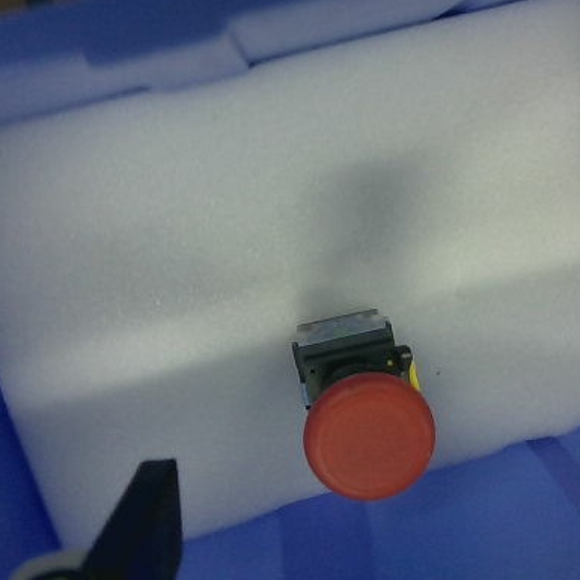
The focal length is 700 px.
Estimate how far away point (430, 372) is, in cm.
28.0
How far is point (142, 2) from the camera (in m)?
0.144
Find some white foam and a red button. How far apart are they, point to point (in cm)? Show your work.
White foam: pixel (431, 174), depth ≈ 26.7 cm
Red button: pixel (368, 436), depth ≈ 19.7 cm
Gap across the image ≈ 8.3 cm
Depth gap = 26.7 − 19.7 = 7.0 cm
Total distance = √(gap across the image² + depth gap²) = √(8.3² + 7.0²) = 10.9 cm
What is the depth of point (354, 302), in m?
0.273
